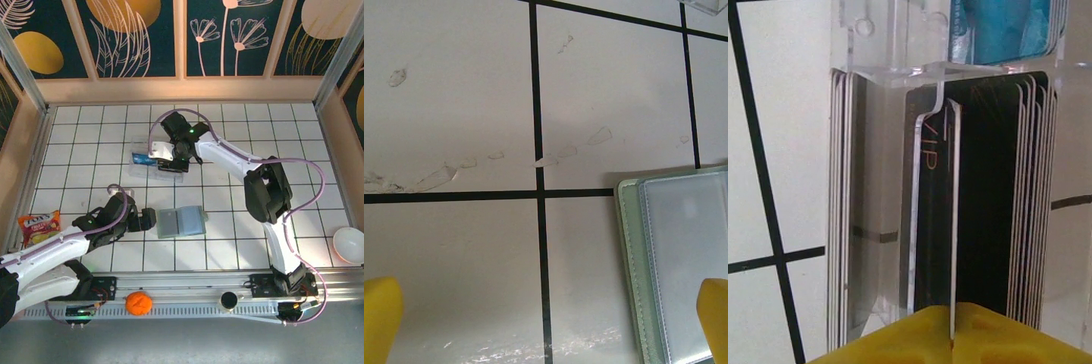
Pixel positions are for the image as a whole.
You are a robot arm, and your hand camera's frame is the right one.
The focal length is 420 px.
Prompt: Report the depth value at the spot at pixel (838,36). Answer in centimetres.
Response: Looks like 16.0 cm.

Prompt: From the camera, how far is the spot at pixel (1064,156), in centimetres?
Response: Roughly 18.4 cm.

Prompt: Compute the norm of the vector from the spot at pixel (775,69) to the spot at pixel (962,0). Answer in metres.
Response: Close to 0.074 m.

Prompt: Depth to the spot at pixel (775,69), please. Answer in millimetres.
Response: I'd say 158 mm.

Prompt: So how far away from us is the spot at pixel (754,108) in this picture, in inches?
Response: Its depth is about 6.3 in.

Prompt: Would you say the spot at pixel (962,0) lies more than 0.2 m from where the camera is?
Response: No.

